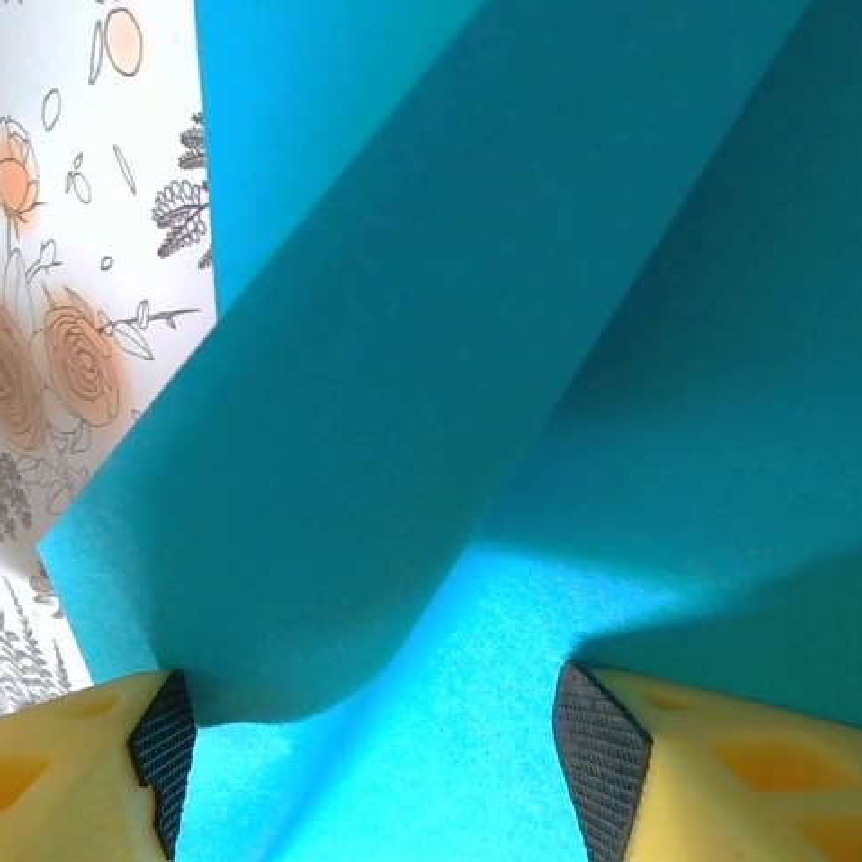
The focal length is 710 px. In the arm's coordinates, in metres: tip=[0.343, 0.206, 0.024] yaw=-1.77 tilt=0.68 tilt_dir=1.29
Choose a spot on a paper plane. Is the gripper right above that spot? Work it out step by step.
Paper plane: at (551, 360)
Where the gripper would land: (437, 650)
Offset right in the image ~ 0.016 m
Offset up in the image ~ 0.048 m
Image right, in the arm's axes = (cos(yaw), sin(yaw)) = (cos(-1.77), sin(-1.77)) = (-0.198, -0.980)
Image up, in the arm's axes = (-sin(yaw), cos(yaw)) = (0.980, -0.198)
Move = offset right * image right + offset up * image up = 0.016 * (-0.198, -0.980) + 0.048 * (0.980, -0.198) = (0.044, -0.025) m
New position = tip + move = (0.343, 0.206) + (0.044, -0.025) = (0.387, 0.181) m
Length of the move = sqrt(0.044**2 + (-0.025)**2) = 0.051 m
Lined up (within 0.02 m)? 0.051 >= 0.02, so no
